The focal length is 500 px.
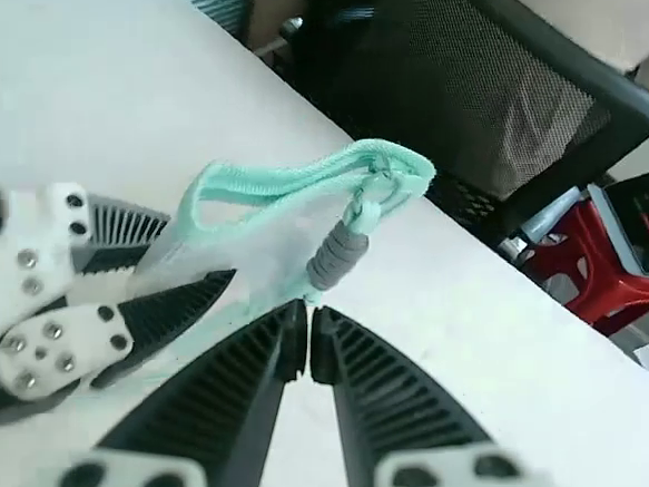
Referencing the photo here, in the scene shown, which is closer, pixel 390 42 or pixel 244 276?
pixel 244 276

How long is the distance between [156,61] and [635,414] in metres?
0.55

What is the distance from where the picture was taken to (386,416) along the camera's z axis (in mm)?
95

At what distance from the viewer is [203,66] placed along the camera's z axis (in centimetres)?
49.1

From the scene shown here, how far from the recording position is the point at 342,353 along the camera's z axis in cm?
11.4

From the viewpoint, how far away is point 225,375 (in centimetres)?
10.7

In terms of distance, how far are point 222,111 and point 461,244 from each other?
0.869 ft

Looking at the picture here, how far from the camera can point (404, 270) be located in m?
0.46

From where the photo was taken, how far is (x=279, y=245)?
41.9 centimetres

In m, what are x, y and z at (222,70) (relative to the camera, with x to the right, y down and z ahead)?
(-0.102, -0.172, 0.497)

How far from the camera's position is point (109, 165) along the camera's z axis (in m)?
0.39

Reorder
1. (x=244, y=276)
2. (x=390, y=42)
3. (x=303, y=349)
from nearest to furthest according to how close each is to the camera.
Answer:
1. (x=303, y=349)
2. (x=244, y=276)
3. (x=390, y=42)

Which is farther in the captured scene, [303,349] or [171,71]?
[171,71]

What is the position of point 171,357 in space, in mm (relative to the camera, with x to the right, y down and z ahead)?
(-100, 74, 332)

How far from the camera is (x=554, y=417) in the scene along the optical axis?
438 mm

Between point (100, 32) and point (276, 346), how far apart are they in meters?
0.45

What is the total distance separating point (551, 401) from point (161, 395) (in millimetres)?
426

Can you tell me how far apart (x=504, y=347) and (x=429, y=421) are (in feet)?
1.30

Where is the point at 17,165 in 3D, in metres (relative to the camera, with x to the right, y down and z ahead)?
(-0.220, -0.056, 0.358)

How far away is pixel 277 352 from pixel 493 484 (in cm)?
5.5

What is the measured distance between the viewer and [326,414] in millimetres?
358

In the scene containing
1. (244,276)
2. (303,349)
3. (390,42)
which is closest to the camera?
(303,349)
